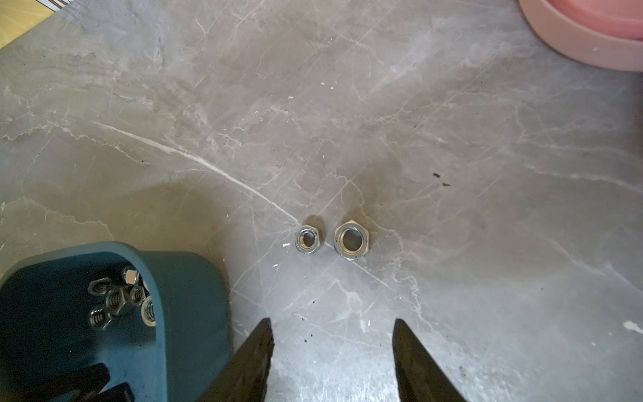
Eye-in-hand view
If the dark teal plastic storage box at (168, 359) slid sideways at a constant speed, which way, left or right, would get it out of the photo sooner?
left
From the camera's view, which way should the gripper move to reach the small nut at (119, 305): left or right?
left
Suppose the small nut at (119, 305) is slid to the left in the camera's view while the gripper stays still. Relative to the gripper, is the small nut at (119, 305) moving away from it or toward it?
away from it
